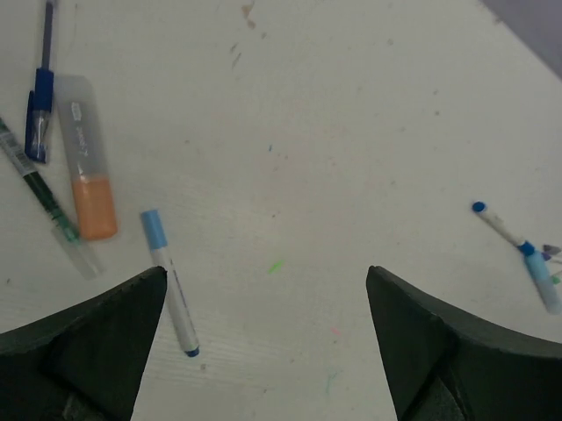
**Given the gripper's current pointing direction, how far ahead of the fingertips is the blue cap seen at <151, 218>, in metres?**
0.094

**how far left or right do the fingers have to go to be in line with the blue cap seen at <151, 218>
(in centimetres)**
left: 9.6

